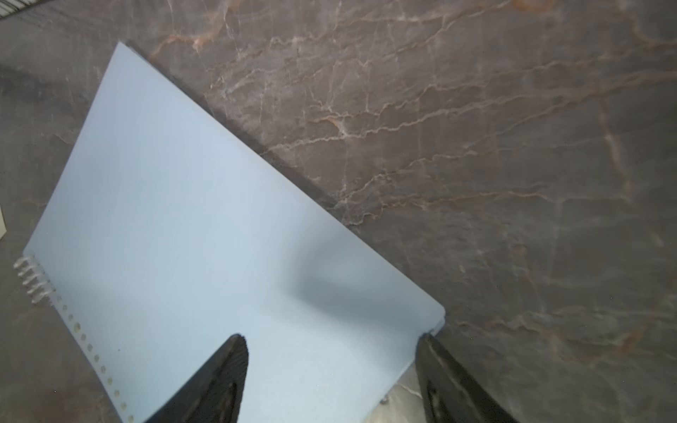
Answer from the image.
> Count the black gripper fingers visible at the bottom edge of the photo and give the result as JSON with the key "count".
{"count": 2}
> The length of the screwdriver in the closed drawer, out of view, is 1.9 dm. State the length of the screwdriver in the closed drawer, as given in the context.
The screwdriver in the closed drawer is 1.9 dm long.
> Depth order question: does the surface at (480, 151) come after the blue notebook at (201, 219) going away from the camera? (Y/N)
N
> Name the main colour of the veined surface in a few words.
Greyish brown
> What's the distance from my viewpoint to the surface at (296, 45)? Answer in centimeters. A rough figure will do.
13
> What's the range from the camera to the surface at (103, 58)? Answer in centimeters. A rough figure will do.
19
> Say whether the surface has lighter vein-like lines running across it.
Yes, it does.
